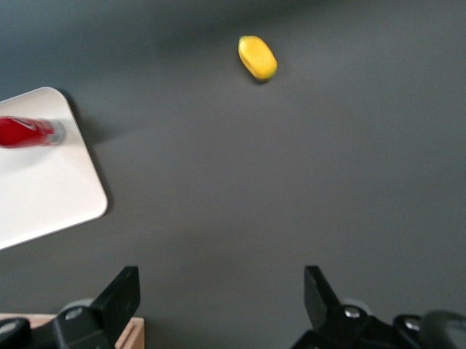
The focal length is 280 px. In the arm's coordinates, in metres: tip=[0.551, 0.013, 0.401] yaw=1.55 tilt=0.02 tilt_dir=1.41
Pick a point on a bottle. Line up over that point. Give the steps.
Bottle: pixel (20, 132)
Going straight down, the gripper lands at: (227, 174)
Error right in the image ≈ -0.309 m
Error up in the image ≈ 0.090 m
Image right, in the arm's axes = (cos(yaw), sin(yaw)) = (cos(1.55), sin(1.55)) = (0.021, 1.000)
Image up, in the arm's axes = (-sin(yaw), cos(yaw)) = (-1.000, 0.021)
Move = error right × image right + error up × image up = -0.309 × (0.021, 1.000) + 0.090 × (-1.000, 0.021) = (-0.096, -0.307) m
Goal = tip + move = (0.551, 0.013) + (-0.096, -0.307) = (0.455, -0.294) m
Distance to move = √((-0.096)² + (-0.307)²) = 0.322 m
Lined up before the move (within 0.02 m)? 0.322 ≥ 0.02, so no
